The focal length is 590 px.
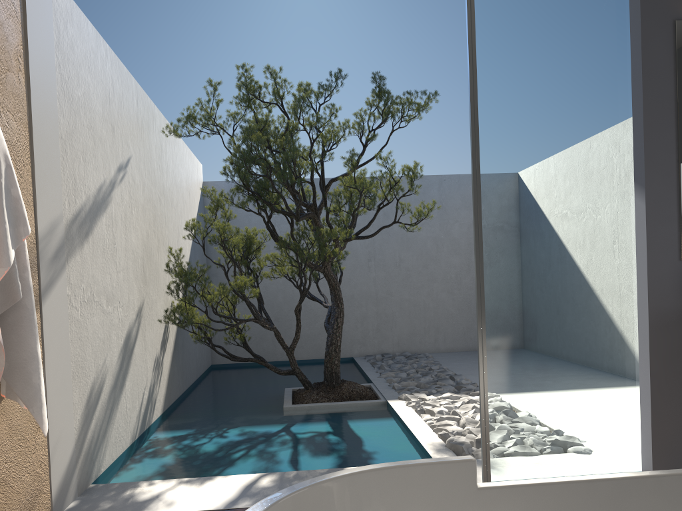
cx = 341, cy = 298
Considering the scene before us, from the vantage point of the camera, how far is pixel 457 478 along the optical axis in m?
1.48

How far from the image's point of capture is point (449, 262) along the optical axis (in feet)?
30.0

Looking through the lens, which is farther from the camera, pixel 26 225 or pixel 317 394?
pixel 317 394

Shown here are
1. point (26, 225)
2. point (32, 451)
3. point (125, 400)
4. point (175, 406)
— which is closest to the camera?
point (26, 225)

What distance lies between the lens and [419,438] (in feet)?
14.2

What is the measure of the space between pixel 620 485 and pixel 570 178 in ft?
6.93

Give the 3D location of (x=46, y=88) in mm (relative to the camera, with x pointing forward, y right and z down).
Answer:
(3186, -1590, -1137)

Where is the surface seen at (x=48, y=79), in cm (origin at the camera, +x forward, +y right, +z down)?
(321, -159, -119)

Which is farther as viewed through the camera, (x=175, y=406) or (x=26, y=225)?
(x=175, y=406)

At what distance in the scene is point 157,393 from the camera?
5.40 metres

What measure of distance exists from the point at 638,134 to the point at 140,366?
394 cm

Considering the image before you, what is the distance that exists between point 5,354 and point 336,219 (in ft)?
14.5

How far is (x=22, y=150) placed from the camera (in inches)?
114

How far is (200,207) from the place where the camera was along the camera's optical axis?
27.7 feet

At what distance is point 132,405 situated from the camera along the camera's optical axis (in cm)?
459

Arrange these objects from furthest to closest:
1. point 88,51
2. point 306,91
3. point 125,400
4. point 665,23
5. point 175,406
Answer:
point 175,406
point 306,91
point 125,400
point 88,51
point 665,23

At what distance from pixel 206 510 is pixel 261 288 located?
597cm

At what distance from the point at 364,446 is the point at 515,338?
164 centimetres

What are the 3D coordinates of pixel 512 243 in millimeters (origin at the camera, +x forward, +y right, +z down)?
(3200, 932, -296)

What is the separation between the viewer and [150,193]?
17.9ft

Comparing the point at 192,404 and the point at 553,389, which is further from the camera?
the point at 192,404

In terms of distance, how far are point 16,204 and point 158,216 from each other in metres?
3.26

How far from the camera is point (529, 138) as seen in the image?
3.19 metres
